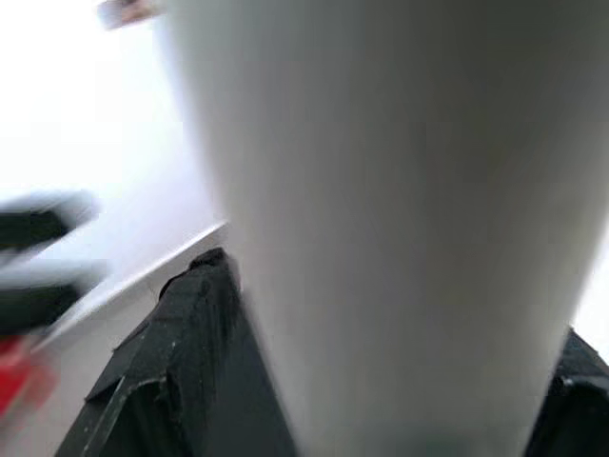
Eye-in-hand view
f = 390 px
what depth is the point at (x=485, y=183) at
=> 4.8 cm
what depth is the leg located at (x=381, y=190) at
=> 4.9 cm
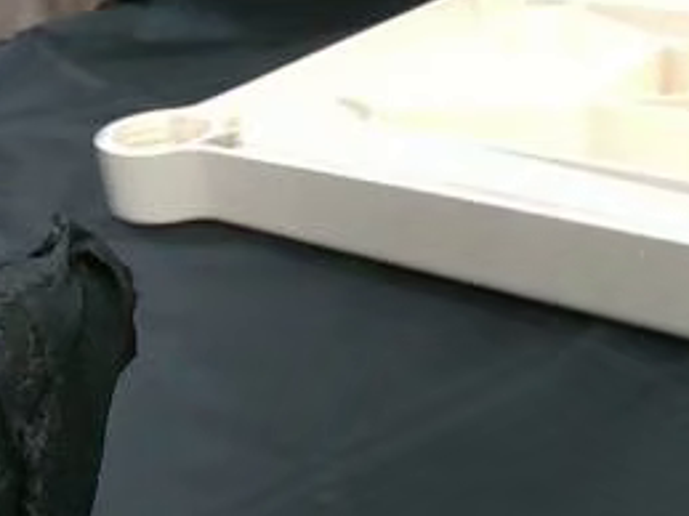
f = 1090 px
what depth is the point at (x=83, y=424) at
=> 9.2 cm
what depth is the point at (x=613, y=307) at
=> 37.9 cm
